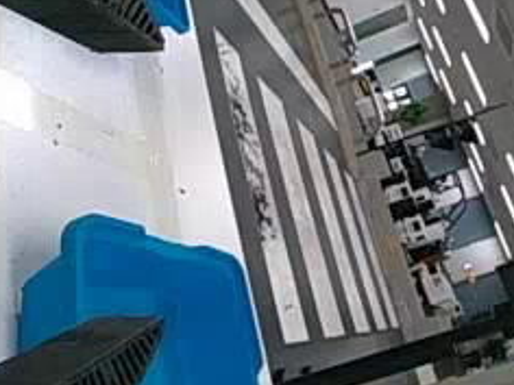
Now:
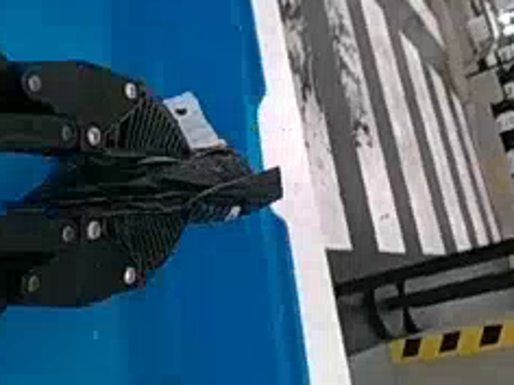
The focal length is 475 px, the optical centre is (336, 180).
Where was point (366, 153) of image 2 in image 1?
[270, 246]
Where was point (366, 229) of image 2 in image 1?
[274, 324]
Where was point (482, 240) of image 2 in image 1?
[377, 315]
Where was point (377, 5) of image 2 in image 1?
[276, 97]
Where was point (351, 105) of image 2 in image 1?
[256, 200]
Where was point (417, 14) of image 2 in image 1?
[311, 99]
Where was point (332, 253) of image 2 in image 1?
hidden
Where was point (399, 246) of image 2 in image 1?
[303, 335]
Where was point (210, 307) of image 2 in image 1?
out of view
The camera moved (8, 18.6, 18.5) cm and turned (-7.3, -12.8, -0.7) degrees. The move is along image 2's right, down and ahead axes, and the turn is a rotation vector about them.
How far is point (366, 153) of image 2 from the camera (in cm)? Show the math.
Match in image 1: (270, 246)
Lens distortion: small
Without the rotation = (270, 246) rotated by (7.3, 12.8, 0.7) degrees = (376, 184)
Shift in y = 184 - 153 = 31 px
Pixels from centre = 184 - 180 = 4 px
Depth = (focal length * move down - pixels from centre * move ahead) / shift = (475 * 18.6 - 4 * 18.5) / 31 = (8835 - 74) / 31 = 8761 / 31 = 282.6 cm
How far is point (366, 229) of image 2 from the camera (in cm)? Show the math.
Match in image 1: (274, 324)
Lens distortion: small
Without the rotation = (274, 324) rotated by (7.3, 12.8, 0.7) degrees = (380, 259)
Shift in y = 259 - 229 = 30 px
Pixels from centre = 259 - 180 = 79 px
Depth = (focal length * move down - pixels from centre * move ahead) / shift = (475 * 18.6 - 79 * 18.5) / 30 = (8835 - 1461.5) / 30 = 7373.5 / 30 = 245.8 cm
